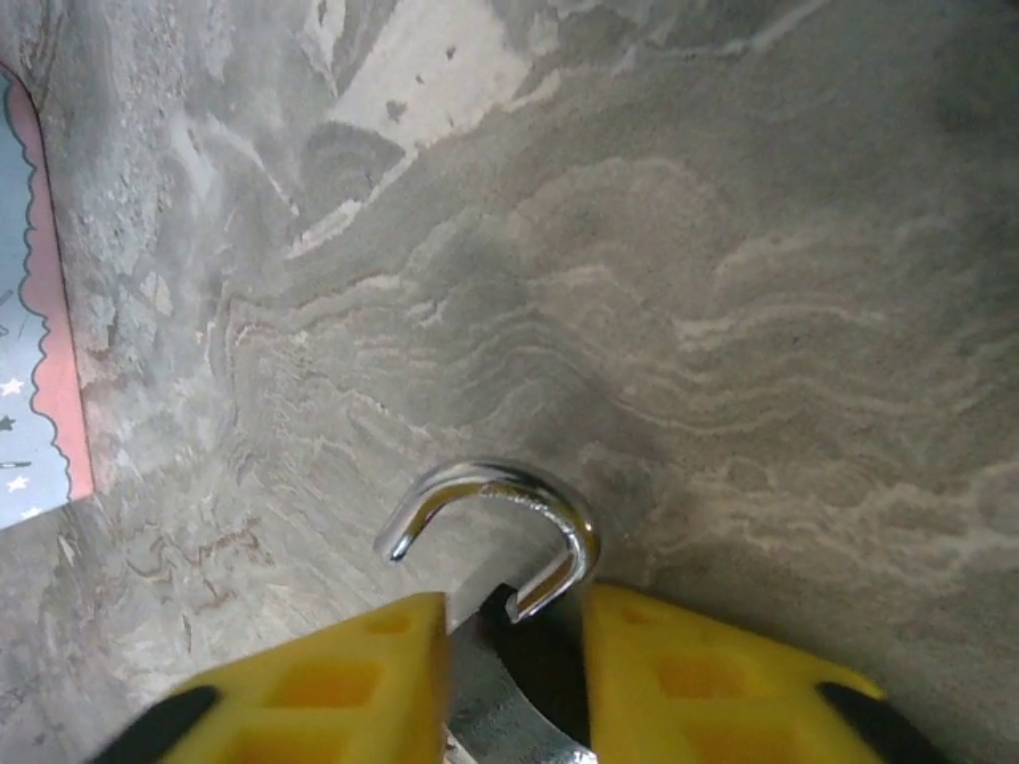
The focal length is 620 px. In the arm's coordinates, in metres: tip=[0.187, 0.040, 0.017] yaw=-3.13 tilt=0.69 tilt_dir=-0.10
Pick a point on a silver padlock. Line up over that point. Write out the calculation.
Silver padlock: pixel (513, 715)
Spot straight below the gripper: (518, 618)
Error right in the picture ~ 0.004 m
Error up in the picture ~ -0.012 m
Picture right, in the arm's axes = (cos(yaw), sin(yaw)) = (cos(-3.13), sin(-3.13)) = (-1.000, -0.012)
Picture up, in the arm's axes = (-sin(yaw), cos(yaw)) = (0.012, -1.000)
Move = error right * picture right + error up * picture up = 0.004 * (-1.000, -0.012) + (-0.012) * (0.012, -1.000) = (-0.004, 0.012) m
Target = tip + move = (0.187, 0.040) + (-0.004, 0.012) = (0.183, 0.052) m
Length of the move = sqrt((-0.004)**2 + 0.012**2) = 0.013 m
Lined up before the move (within 0.02 m)? 0.013 < 0.02, so yes
